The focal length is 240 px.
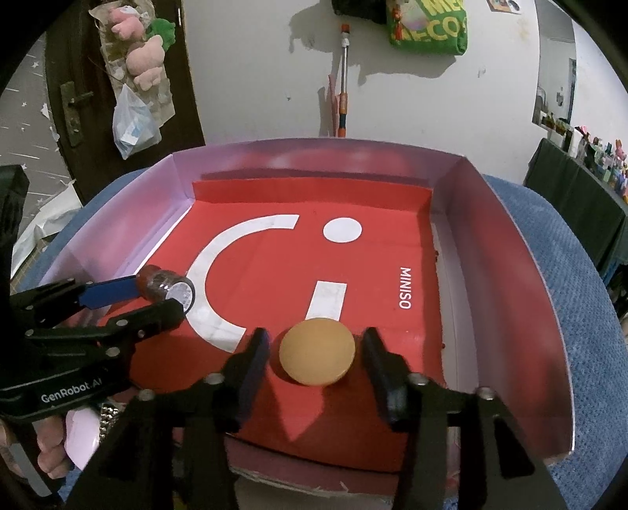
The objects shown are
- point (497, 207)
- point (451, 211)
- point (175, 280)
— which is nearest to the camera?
point (497, 207)

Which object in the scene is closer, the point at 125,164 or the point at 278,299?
the point at 278,299

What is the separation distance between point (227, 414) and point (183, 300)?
108mm

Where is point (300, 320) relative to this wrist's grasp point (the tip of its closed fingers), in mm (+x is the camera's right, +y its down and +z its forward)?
(-10, -7, 18)

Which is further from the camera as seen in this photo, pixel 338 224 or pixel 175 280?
pixel 338 224

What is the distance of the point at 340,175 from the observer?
208 mm

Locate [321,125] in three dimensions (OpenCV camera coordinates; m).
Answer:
(0.033, -0.699, 0.996)

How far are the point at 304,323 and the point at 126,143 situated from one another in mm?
928

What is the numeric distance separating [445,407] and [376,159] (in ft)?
0.630

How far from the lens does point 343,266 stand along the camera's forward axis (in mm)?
174

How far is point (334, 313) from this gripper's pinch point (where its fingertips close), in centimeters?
2.5

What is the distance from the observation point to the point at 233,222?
0.222 metres

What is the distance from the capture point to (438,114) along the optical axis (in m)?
0.807

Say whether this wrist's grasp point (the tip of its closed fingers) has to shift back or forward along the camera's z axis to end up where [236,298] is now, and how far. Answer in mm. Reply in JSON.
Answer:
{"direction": "forward", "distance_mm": 33}

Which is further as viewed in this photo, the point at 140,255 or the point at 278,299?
the point at 140,255

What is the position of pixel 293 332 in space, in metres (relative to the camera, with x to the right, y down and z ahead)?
(-0.011, 0.031, 0.122)

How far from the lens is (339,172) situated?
20.6 cm

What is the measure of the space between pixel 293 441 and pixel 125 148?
38.33 inches

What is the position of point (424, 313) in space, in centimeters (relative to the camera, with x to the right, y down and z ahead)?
(6.9, 2.6, 13.9)

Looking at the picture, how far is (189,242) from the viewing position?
0.210m

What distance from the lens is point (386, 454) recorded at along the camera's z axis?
87mm

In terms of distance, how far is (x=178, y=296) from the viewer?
145 millimetres

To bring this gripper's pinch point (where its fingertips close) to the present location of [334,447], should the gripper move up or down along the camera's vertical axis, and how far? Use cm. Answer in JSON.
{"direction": "down", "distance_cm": 4.7}

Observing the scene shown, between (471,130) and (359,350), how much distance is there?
1.212m

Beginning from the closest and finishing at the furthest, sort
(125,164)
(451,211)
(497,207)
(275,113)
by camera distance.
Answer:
(497,207), (451,211), (125,164), (275,113)

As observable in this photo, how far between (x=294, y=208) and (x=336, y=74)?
0.973 meters

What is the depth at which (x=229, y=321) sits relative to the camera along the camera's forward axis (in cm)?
14.9
